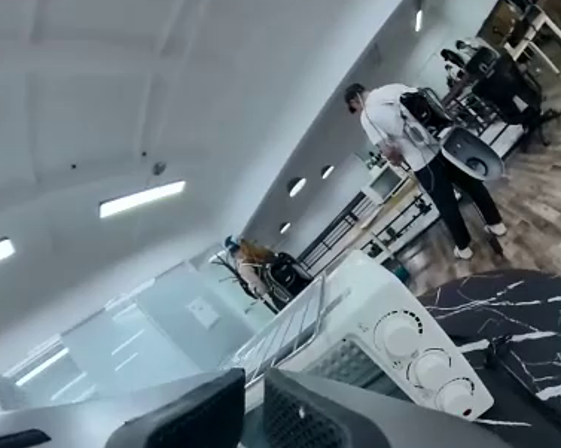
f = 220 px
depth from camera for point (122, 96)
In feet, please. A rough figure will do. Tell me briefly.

7 feet or so.

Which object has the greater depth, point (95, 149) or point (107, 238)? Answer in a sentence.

My answer is point (107, 238).

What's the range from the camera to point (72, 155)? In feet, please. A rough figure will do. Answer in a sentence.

I'd say 7 feet.

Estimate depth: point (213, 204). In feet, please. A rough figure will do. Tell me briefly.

Roughly 14 feet from the viewpoint.

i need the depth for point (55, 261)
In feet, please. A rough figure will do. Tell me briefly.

Roughly 7 feet from the viewpoint.

